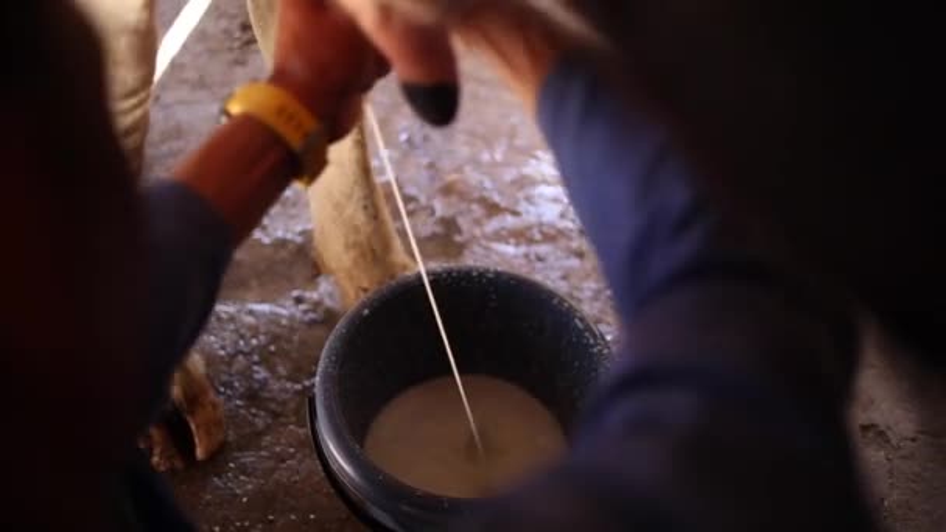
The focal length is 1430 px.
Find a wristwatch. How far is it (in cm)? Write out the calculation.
Position in the image: (283, 123)
Edge pixels: (243, 86), (324, 159)
Span in pixels = √((324 − 243)² + (159 − 86)²) = 109 px
Actual span ≈ 7.0 cm
Distance = focal length × actual span / span in pixels = 1430 × 7.0 / 109 = 91.8 cm
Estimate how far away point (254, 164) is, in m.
0.893
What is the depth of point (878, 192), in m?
0.696
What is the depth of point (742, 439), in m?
0.680
